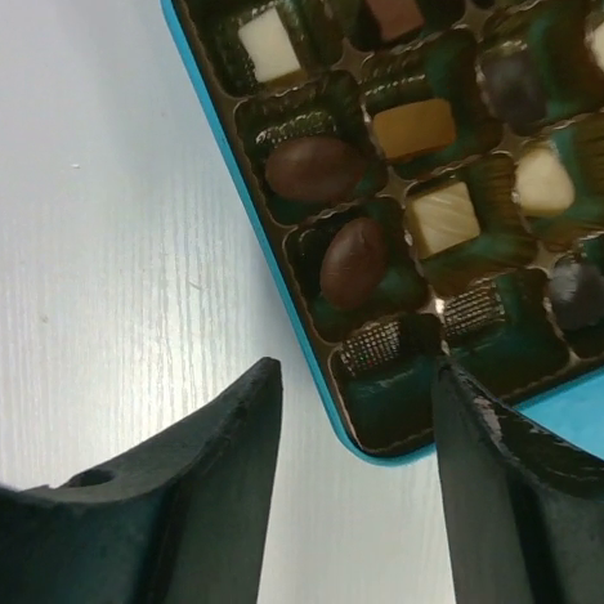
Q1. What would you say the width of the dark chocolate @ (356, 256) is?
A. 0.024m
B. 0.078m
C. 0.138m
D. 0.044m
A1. A. 0.024m

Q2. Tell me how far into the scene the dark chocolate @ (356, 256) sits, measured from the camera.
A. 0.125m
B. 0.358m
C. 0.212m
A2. C. 0.212m

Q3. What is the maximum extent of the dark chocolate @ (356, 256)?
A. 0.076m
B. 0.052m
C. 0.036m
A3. C. 0.036m

